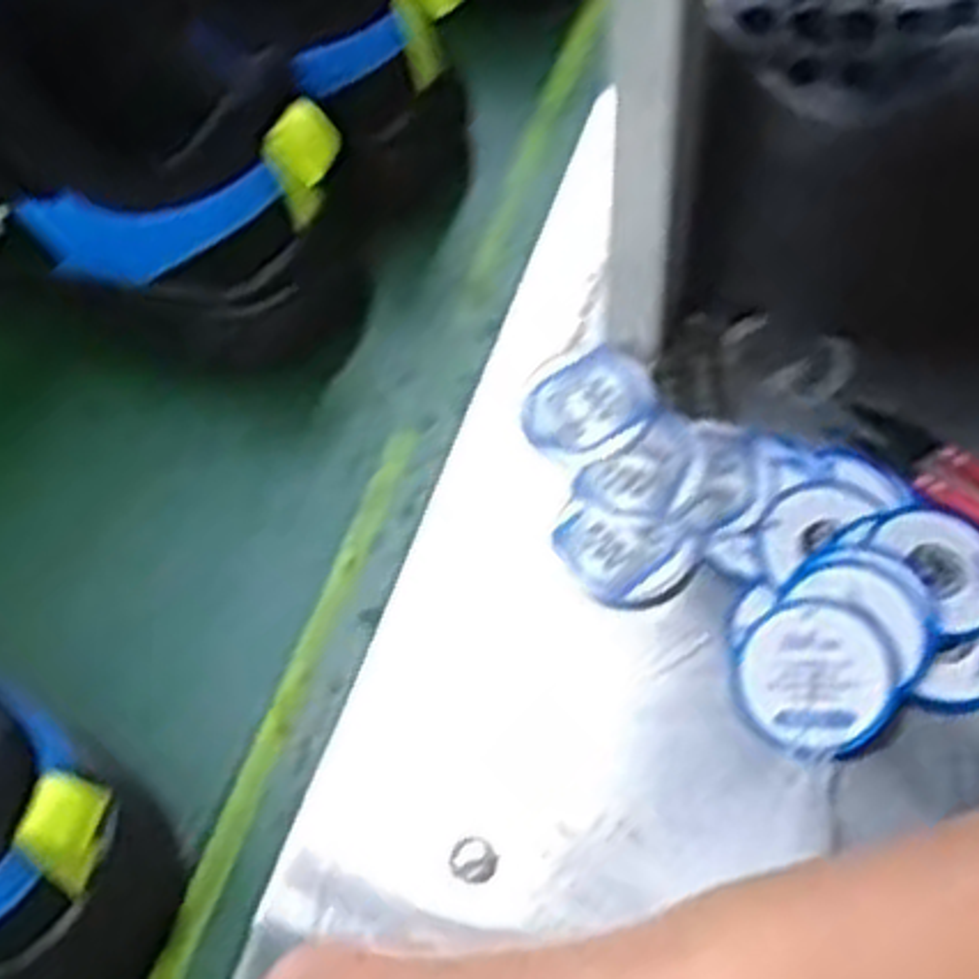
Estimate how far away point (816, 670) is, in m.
0.479
